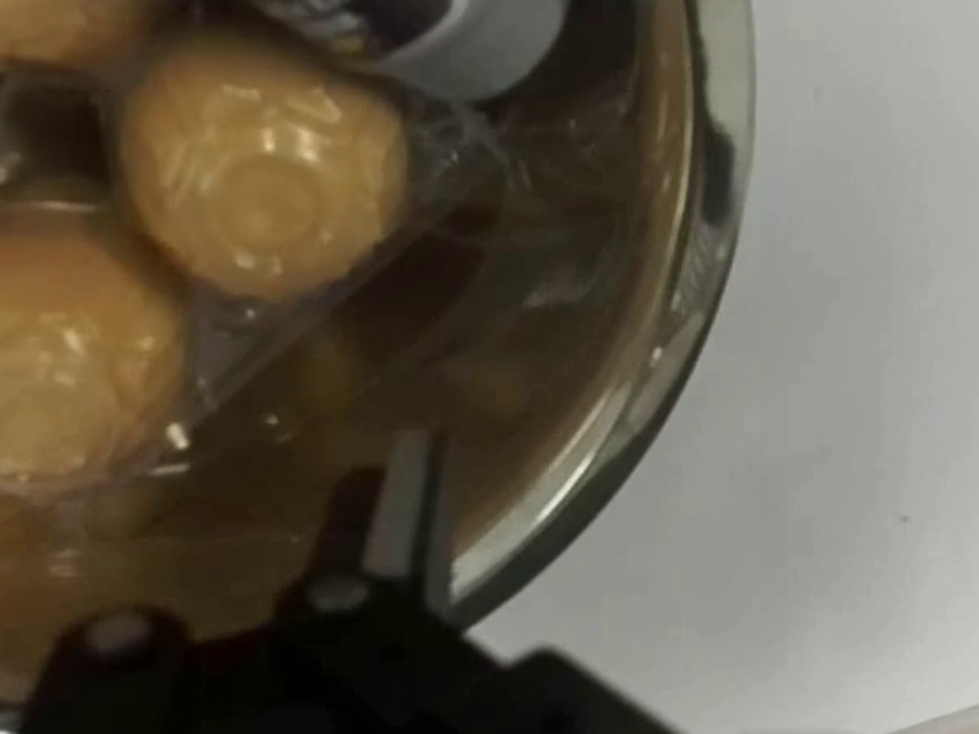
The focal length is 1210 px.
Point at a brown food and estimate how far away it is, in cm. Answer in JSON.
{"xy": [265, 142], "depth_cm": 15.3}
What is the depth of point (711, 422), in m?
0.274
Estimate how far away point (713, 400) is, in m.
0.271
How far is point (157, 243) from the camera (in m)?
0.168
